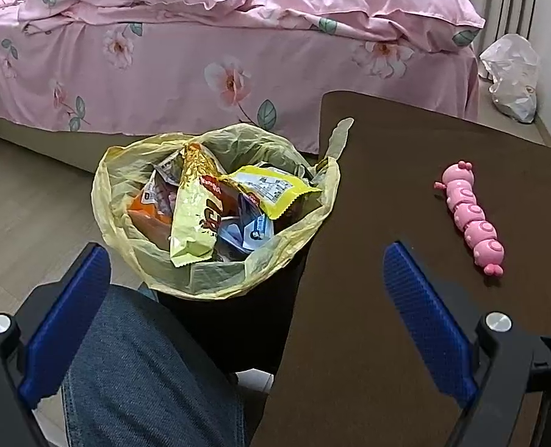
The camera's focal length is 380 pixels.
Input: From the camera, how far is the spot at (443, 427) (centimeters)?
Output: Around 21.0 cm
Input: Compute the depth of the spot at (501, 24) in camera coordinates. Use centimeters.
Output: Around 179.9 cm
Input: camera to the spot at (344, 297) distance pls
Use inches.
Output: Around 11.3 in
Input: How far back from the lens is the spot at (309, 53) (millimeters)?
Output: Around 643 mm
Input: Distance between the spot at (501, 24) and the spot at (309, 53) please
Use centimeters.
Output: Around 200.5 cm
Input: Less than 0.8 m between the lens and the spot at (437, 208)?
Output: Yep
